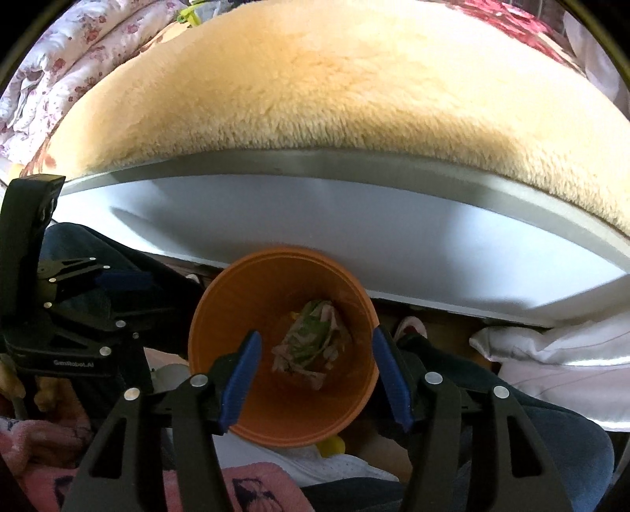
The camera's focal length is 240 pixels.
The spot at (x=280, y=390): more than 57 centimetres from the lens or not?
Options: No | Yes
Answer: No
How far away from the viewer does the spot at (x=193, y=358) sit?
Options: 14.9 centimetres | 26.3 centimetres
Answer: 26.3 centimetres
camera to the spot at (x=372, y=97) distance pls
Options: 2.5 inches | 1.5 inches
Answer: 2.5 inches
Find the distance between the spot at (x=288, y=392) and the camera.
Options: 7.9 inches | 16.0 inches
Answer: 16.0 inches
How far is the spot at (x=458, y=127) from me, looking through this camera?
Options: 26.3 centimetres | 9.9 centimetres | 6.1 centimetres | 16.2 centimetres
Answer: 6.1 centimetres
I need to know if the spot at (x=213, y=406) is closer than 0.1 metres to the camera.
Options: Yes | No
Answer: Yes
